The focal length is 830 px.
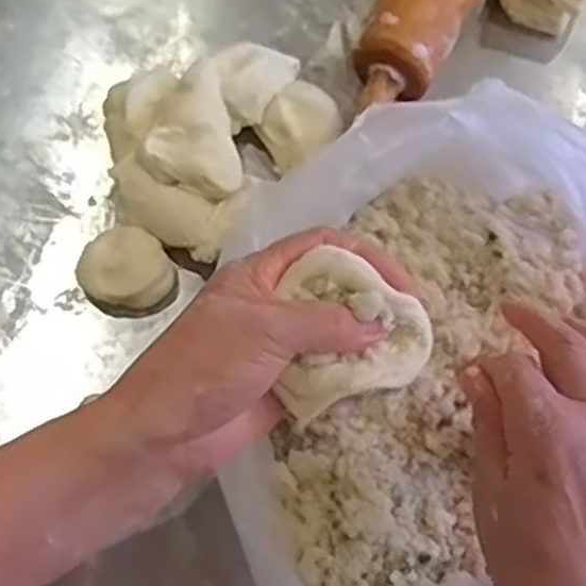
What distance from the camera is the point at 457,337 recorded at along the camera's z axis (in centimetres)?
48.0

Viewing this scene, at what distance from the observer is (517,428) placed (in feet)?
1.145

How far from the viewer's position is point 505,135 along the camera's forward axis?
17.13 inches

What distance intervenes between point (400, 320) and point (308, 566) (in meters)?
0.142

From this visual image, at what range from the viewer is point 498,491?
350 millimetres

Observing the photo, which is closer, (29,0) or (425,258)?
(425,258)

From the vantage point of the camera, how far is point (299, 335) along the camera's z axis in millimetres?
361

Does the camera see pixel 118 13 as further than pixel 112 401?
Yes

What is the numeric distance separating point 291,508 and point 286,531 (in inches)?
0.59

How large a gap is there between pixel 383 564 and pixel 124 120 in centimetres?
30.1

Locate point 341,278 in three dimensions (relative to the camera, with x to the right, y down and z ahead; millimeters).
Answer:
(22, -6, 377)

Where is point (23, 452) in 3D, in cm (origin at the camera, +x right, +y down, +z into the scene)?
(-11.2, 6.6, 33.6)

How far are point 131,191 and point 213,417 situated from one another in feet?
0.644

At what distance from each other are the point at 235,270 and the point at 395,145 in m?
0.111

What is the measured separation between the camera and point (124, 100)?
51.3 cm

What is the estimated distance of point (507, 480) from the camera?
1.141 feet

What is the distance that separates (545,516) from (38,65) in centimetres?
42.0

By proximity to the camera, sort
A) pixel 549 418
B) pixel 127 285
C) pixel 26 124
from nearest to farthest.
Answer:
pixel 549 418 < pixel 127 285 < pixel 26 124

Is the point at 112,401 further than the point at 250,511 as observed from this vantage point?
No

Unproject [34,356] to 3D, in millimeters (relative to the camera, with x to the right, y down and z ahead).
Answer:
(-156, 39, 497)

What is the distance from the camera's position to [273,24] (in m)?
0.575

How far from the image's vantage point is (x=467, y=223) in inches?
20.44

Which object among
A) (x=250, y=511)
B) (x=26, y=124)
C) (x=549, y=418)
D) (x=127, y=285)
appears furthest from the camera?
(x=26, y=124)
